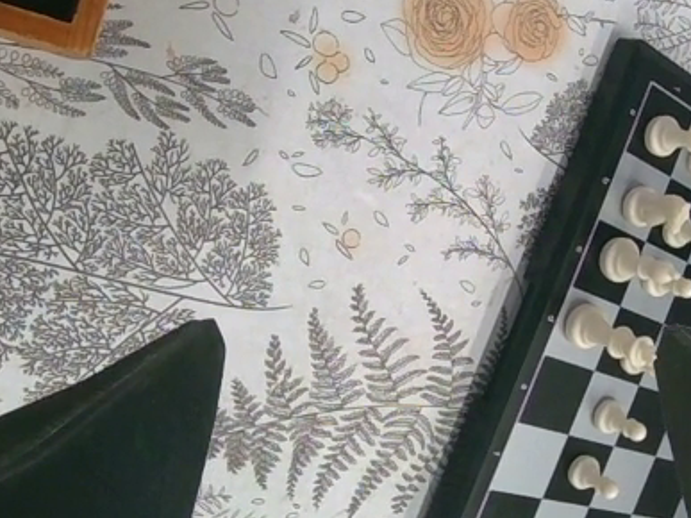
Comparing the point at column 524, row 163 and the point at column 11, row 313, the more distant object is the point at column 524, row 163.
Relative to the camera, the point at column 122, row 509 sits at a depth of 0.11 m.
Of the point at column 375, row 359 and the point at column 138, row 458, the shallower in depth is the point at column 138, row 458.
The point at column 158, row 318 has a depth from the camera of 0.27 m.
